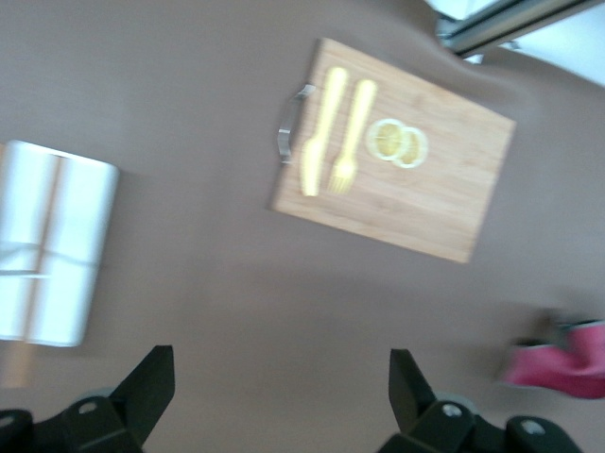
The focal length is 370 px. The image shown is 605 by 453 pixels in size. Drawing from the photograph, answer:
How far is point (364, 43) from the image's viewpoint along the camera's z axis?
0.506 meters

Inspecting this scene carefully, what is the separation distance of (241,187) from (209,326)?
19.9 cm

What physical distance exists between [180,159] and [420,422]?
0.438 meters

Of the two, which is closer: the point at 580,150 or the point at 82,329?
the point at 82,329

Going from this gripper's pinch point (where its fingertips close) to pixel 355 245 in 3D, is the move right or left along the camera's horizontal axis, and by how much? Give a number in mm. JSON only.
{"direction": "right", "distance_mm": 86}

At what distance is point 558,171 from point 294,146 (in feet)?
1.565

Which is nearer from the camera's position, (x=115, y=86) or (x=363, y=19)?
(x=115, y=86)

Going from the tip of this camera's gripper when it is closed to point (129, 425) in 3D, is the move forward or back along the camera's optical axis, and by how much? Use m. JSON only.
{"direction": "back", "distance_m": 0.049}

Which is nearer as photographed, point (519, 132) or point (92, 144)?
point (92, 144)

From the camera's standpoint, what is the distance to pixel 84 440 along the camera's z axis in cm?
9.1

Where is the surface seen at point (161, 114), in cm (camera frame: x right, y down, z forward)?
(-17.9, -14.4, 45.3)

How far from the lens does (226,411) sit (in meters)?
0.539

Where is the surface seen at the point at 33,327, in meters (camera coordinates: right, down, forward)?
(-0.329, 0.117, 0.439)

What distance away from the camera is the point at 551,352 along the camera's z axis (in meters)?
0.638

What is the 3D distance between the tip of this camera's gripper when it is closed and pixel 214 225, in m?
0.353

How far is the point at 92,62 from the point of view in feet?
1.393

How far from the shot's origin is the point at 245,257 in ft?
1.675

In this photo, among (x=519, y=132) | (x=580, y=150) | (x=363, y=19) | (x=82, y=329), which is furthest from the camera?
(x=580, y=150)

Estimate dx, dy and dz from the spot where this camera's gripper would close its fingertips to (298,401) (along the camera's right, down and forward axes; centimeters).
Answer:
(-0.1, 20.5, 40.4)

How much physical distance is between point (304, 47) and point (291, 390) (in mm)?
497

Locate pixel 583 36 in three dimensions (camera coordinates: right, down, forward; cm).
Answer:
(44.3, -31.0, 58.1)

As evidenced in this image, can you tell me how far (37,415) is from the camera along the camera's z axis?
46.9 centimetres

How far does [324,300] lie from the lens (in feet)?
1.816

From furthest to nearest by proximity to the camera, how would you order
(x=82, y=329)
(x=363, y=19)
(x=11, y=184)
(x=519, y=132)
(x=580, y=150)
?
(x=580, y=150)
(x=519, y=132)
(x=363, y=19)
(x=82, y=329)
(x=11, y=184)

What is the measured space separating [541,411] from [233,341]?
2.068ft

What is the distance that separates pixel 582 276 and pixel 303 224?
562 millimetres

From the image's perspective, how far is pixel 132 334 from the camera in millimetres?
485
